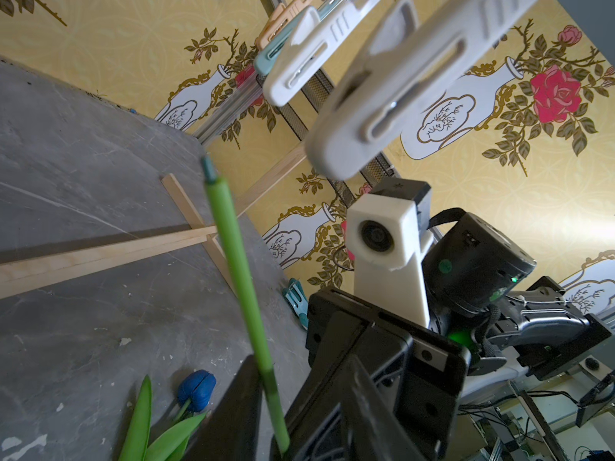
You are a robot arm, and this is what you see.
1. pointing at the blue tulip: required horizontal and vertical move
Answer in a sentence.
Jog 11.0 cm left and 19.1 cm down.
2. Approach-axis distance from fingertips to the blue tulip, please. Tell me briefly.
11.3 cm from the fingertips.
